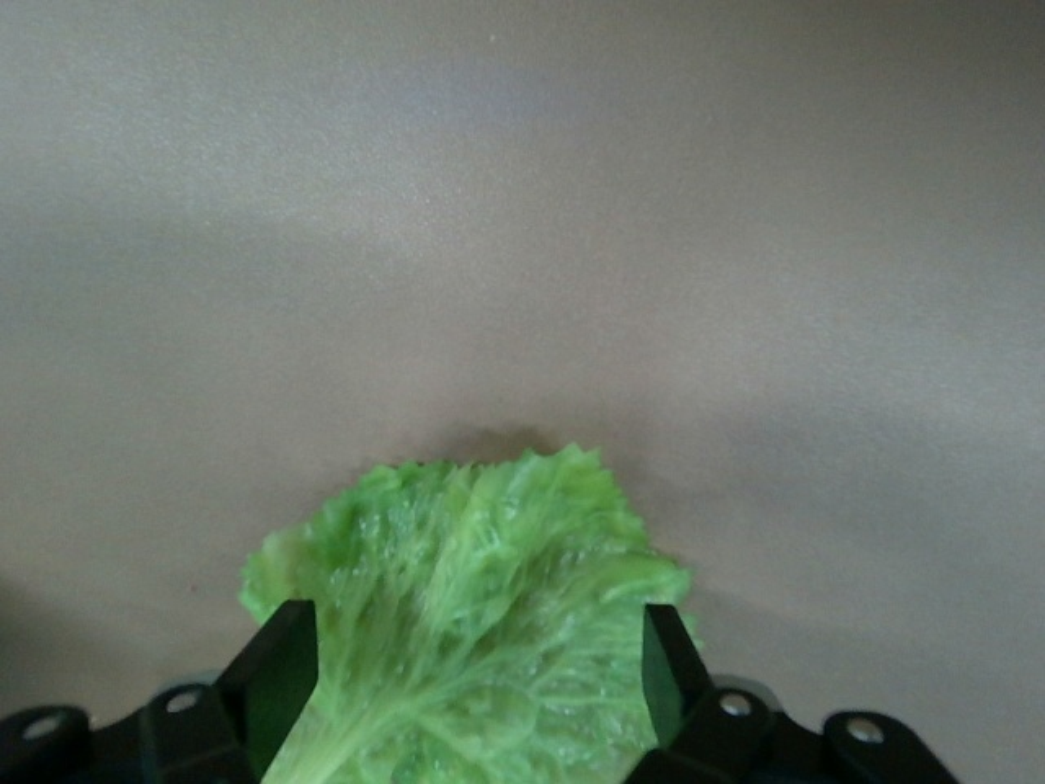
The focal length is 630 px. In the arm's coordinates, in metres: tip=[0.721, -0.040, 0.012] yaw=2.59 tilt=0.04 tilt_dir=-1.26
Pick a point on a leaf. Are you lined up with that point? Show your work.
Leaf: at (472, 637)
Going straight down, the gripper lands at: (484, 624)
Offset right in the picture ≈ -0.003 m
Offset up in the picture ≈ -0.002 m
Picture right, in the arm's axes = (cos(yaw), sin(yaw)) = (cos(2.59), sin(2.59)) = (-0.852, 0.524)
Picture up, in the arm's axes = (-sin(yaw), cos(yaw)) = (-0.524, -0.852)
Move = offset right × picture right + offset up × picture up = -0.003 × (-0.852, 0.524) + (-0.002) × (-0.524, -0.852) = (0.004, 0.000) m
Target = tip + move = (0.721, -0.040) + (0.004, 0.000) = (0.725, -0.040) m
Distance to move = √(0.004² + 0.000²) = 0.004 m
Lined up (within 0.02 m)? 0.004 < 0.02, so yes
